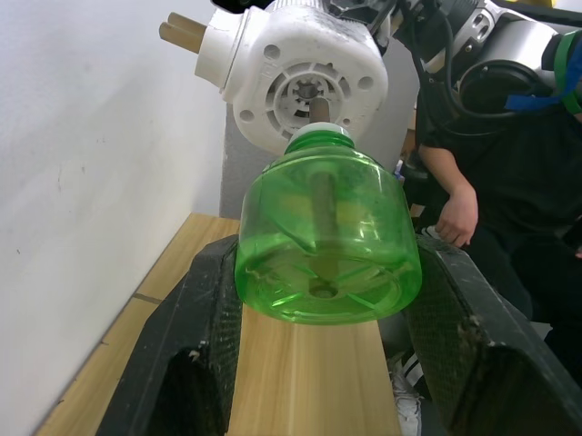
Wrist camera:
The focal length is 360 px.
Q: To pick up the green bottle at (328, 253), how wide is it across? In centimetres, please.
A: Probably around 3.8 centimetres.
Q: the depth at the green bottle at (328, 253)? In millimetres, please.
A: 71 millimetres.
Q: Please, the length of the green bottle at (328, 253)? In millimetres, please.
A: Approximately 55 millimetres.
